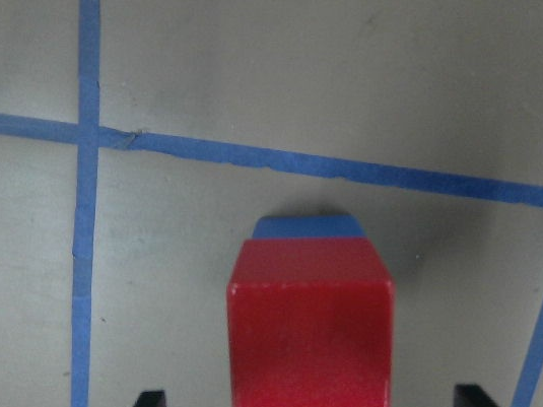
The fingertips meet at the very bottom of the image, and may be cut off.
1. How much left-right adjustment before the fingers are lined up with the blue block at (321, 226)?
0.009 metres to the right
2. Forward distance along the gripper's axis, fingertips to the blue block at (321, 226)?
0.055 metres
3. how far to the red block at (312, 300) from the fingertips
0.044 metres
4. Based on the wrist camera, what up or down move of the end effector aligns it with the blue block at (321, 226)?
0.053 metres up
